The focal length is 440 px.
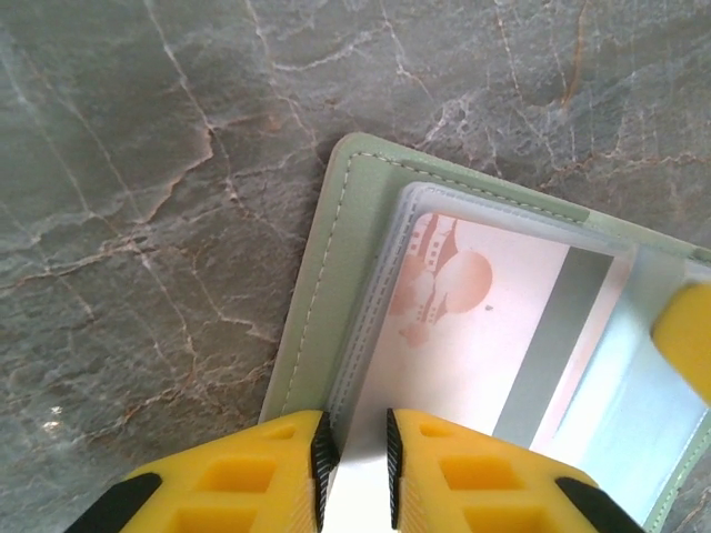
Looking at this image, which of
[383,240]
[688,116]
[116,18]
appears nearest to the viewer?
[116,18]

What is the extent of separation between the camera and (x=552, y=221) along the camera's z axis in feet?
0.308

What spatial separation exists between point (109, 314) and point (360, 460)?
0.195 feet

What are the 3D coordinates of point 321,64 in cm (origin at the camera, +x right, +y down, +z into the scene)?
(-0.5, -3.5, 7.5)

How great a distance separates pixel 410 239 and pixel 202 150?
0.132 feet

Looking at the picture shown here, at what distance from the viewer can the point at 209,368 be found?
0.084 metres

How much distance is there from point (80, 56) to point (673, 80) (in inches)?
4.98

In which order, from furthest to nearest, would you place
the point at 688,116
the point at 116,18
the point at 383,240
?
the point at 688,116 > the point at 383,240 > the point at 116,18

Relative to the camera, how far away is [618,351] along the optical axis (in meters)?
0.115

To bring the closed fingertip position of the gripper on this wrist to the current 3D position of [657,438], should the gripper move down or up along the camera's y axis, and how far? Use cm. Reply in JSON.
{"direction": "down", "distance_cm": 1.9}

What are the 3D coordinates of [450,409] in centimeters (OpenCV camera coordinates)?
(2.3, 3.2, 9.8)

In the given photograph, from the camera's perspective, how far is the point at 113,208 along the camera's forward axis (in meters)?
0.070

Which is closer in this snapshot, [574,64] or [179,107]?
[179,107]

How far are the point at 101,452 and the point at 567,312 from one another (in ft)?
0.334

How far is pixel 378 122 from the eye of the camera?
8.2 centimetres

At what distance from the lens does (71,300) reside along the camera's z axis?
72 millimetres

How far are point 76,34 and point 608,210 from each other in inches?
4.61

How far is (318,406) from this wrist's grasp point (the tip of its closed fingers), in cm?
1.0

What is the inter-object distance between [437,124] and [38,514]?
106mm

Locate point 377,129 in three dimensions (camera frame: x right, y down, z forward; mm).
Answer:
(5, -26, 82)

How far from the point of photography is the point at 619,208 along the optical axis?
0.111 meters

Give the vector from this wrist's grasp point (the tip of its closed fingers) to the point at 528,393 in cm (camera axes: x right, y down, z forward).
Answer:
(4.2, -0.4, 1.1)

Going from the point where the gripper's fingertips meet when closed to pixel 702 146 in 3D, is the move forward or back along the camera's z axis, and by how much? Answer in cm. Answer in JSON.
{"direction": "forward", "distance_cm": 2.2}

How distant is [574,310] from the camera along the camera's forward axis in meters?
0.101

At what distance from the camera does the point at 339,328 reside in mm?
87

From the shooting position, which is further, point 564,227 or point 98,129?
point 564,227

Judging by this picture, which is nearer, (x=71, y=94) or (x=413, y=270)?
(x=71, y=94)
